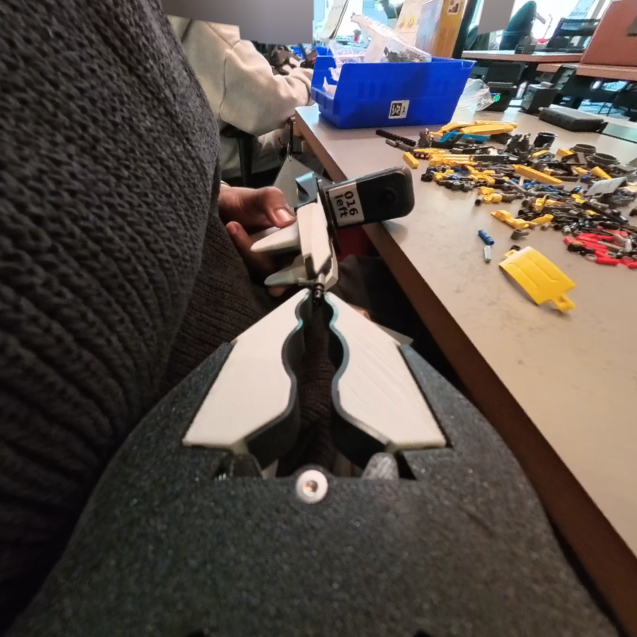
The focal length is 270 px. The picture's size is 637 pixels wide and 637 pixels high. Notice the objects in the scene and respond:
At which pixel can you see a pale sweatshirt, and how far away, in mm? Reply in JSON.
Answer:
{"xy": [248, 86], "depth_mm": 777}

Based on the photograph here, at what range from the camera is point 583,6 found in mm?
3682

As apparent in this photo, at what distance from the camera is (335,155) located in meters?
0.447

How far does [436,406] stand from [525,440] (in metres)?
0.113

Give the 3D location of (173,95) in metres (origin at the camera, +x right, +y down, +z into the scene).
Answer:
(-0.064, -0.099, 0.118)

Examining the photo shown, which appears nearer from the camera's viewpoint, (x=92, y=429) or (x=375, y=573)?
(x=375, y=573)

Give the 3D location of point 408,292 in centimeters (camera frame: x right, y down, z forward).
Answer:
(8.2, -2.4, 24.5)

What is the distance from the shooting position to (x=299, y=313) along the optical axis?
0.115 metres

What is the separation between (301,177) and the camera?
218 mm

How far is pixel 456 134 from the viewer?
476mm

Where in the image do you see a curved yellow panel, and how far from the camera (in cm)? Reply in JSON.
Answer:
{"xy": [536, 275], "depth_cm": 20.2}

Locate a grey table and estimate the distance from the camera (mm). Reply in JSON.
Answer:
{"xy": [517, 362], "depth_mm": 163}

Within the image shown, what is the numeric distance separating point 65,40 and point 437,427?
0.487 ft

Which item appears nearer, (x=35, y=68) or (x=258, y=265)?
(x=35, y=68)

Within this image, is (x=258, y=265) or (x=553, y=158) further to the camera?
(x=553, y=158)

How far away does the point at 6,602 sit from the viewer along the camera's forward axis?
0.062 m

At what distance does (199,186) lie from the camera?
0.402ft

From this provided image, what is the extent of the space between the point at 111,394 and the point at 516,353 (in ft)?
0.674

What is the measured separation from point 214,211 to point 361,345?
0.163 metres

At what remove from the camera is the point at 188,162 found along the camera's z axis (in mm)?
120

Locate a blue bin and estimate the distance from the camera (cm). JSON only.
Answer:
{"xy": [389, 89], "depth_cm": 53.0}
